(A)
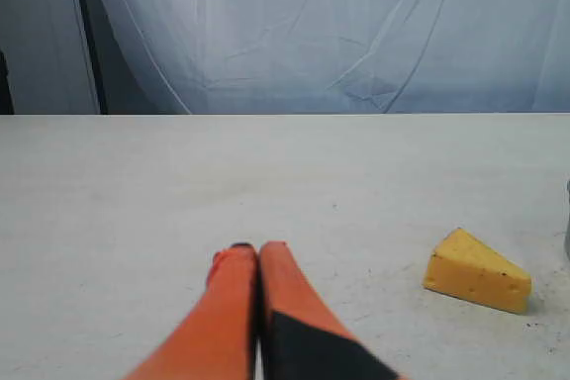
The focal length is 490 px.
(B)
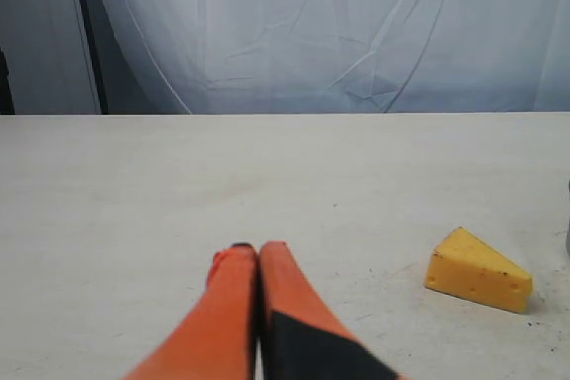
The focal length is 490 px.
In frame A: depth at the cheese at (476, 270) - 356 millimeters.
